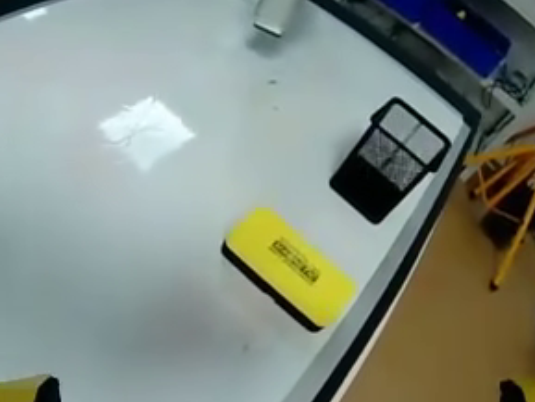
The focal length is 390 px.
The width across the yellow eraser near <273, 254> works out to 5 centimeters.
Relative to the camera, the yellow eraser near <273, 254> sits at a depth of 31 centimeters.
